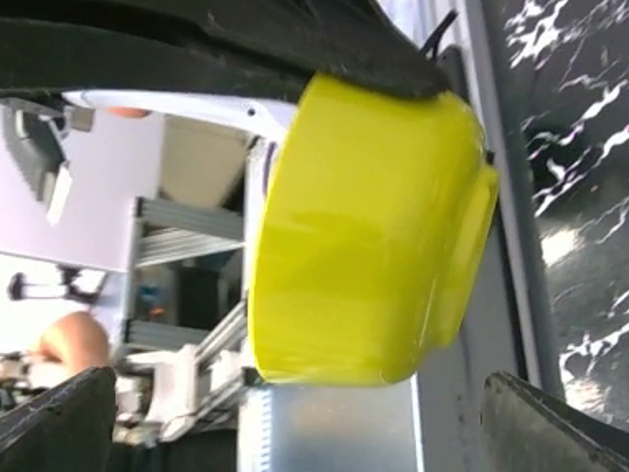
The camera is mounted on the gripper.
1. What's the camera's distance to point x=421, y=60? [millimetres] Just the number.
179
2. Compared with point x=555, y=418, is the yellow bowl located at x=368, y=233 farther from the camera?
Yep
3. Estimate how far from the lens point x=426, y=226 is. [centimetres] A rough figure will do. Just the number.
17
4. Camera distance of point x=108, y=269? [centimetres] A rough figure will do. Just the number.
246
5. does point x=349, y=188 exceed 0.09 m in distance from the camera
Yep
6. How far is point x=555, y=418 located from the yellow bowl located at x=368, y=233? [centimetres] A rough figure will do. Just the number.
7
